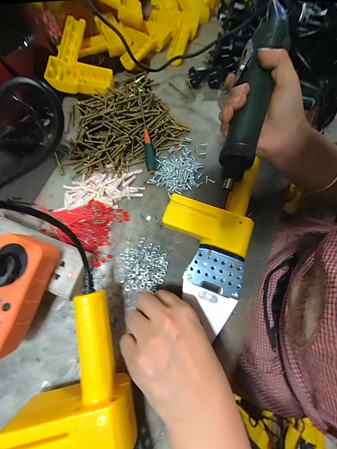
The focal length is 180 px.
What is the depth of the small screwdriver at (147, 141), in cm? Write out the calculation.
Opposite edges: (138, 88), (155, 172)
True size across the line of sight ≈ 14.7 cm
Apparent size = √((155 - 138)² + (172 - 88)²) = 86 px
Depth = focal length × true size / apparent size = 180 × 14.7 / 86 = 30.8 cm
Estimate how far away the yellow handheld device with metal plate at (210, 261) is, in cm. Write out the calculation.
Opposite edges: (257, 157), (211, 342)
True size across the line of sight ≈ 24.3 cm
Apparent size = √((257 - 211)² + (342 - 157)²) = 191 px
Depth = focal length × true size / apparent size = 180 × 24.3 / 191 = 22.9 cm
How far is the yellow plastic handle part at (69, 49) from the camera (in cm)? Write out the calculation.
Opposite edges: (70, 15), (70, 94)
True size across the line of sight ≈ 15.4 cm
Apparent size = 94 - 15 = 79 px
Depth = focal length × true size / apparent size = 180 × 15.4 / 79 = 35.1 cm
